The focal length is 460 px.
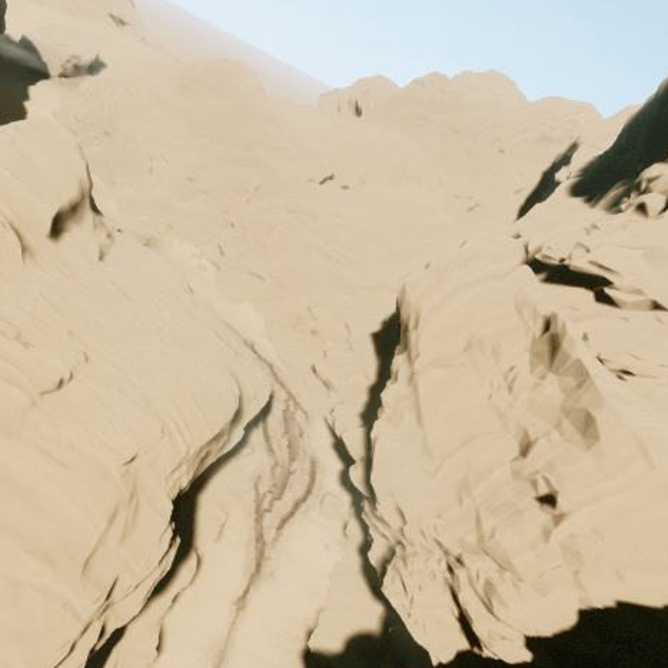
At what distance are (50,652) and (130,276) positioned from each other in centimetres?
1773

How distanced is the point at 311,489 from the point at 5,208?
74.6 ft

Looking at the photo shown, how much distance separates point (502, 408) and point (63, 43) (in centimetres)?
7840

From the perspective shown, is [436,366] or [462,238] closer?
[436,366]

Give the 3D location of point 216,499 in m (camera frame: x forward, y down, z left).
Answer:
(25.74, 9.50, 6.77)

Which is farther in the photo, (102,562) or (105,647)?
(105,647)

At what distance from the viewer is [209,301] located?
40284 millimetres

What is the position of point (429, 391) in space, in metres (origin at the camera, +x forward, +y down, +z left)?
(21.80, 2.70, -4.45)

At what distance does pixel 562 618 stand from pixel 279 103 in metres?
56.1

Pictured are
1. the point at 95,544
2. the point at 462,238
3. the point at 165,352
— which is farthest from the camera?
the point at 462,238

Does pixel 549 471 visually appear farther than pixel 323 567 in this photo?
No

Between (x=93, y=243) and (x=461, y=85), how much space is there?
154 ft

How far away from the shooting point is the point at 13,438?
14.6 metres

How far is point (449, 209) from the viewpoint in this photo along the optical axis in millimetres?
49912

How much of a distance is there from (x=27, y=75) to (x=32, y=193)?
56.2 metres

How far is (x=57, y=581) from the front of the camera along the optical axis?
1391cm

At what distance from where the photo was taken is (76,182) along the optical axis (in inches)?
976

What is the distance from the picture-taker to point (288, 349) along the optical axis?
37.7 metres

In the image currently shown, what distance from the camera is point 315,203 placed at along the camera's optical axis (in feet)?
136

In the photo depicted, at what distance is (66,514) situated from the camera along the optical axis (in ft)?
47.7

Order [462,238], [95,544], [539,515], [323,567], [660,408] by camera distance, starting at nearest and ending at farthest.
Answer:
[95,544], [539,515], [660,408], [323,567], [462,238]

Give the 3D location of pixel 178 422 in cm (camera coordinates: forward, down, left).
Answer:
(1928, 381, 674)

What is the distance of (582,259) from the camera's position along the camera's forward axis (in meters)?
19.4
